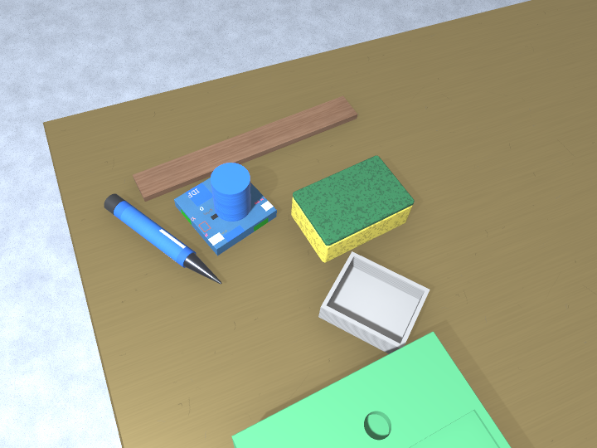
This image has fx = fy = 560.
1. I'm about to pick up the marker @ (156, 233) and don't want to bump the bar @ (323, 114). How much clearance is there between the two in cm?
1.5
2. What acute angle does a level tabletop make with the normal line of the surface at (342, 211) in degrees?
90
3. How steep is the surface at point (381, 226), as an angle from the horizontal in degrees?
90
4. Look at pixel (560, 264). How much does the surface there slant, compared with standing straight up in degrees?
90
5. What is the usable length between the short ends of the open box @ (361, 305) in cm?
7.3
